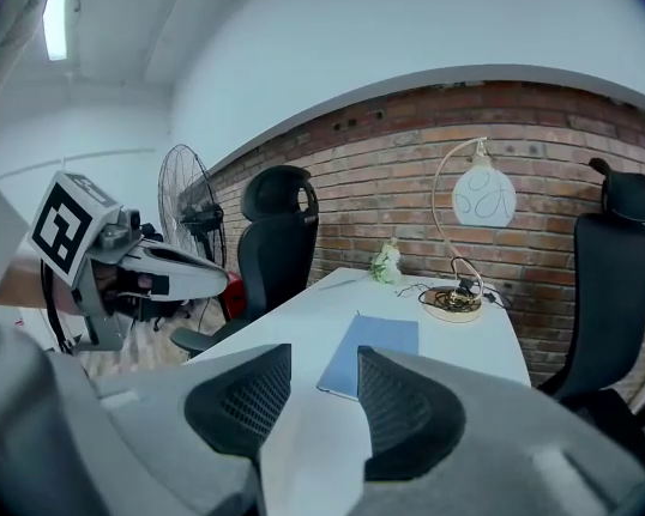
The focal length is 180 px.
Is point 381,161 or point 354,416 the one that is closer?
point 354,416

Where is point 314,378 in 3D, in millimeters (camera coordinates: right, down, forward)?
(-14, 209, 280)

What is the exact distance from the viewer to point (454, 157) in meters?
0.486

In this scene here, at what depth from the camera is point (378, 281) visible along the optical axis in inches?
24.61

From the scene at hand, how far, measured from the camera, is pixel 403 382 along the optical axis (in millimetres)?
67

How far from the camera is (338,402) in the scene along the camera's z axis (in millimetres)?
230

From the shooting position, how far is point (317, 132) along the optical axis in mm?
763

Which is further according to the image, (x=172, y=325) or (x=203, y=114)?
(x=172, y=325)

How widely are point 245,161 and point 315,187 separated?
26.39 inches

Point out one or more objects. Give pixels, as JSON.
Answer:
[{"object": "ceiling strip light", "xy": [61, 4]}]

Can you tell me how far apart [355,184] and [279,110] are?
1.623 ft

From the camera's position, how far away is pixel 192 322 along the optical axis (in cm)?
174.9

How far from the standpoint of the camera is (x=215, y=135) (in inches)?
41.92

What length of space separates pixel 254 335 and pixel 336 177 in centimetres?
69.7

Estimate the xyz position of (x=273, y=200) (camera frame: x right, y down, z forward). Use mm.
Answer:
(-150, -177, 538)

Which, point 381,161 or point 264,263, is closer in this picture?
point 264,263

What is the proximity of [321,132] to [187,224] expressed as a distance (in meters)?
0.827

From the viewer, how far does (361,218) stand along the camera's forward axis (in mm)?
758
